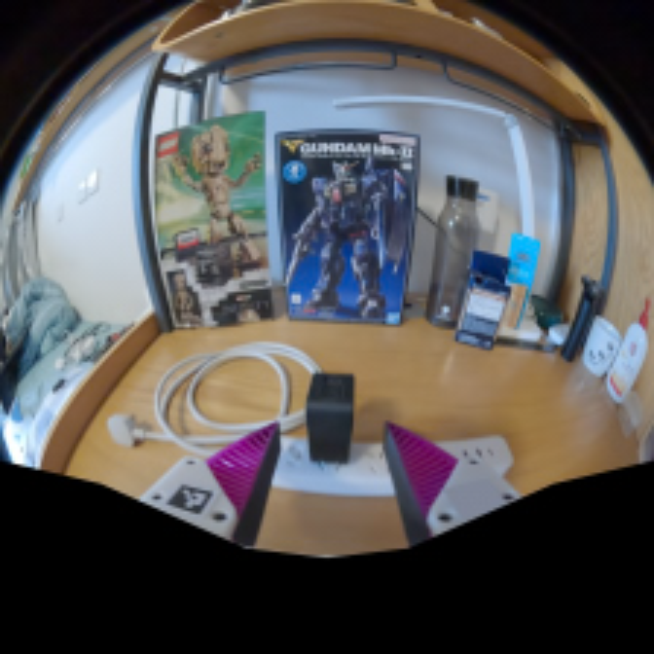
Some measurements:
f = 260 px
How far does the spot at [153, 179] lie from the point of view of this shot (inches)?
Close to 11.3 in.

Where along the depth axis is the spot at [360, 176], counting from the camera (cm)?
It's roughly 29.2 cm from the lens.

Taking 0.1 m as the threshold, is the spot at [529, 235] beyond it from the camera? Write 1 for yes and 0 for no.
1

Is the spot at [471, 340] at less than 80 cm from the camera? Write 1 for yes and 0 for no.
1

